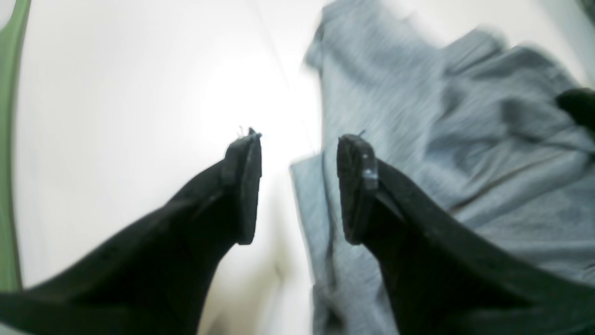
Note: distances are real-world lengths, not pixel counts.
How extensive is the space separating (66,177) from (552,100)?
0.556 metres

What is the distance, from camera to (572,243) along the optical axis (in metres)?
0.245

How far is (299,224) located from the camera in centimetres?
25.0

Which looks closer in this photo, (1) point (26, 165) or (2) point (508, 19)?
(1) point (26, 165)

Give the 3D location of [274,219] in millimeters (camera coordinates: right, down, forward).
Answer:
(-27, 48, 250)

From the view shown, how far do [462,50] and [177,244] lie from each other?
390 mm

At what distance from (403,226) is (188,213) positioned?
5.8cm

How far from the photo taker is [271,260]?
239 millimetres

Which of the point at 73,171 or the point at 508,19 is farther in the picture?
the point at 508,19

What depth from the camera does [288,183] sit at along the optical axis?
10.32 inches

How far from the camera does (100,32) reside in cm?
30.9

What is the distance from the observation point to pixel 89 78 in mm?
287

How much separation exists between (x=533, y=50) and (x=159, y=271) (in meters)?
0.458

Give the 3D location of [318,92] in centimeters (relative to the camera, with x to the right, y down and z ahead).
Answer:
(1.9, -9.1, 29.8)

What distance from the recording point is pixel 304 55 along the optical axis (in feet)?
1.026

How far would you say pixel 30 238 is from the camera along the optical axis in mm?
233

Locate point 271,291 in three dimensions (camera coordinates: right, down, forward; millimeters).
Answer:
(-28, 111, 230)

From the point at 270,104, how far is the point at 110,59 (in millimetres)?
200

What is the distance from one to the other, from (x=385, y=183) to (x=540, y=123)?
324 mm

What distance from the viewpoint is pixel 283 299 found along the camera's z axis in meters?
0.229
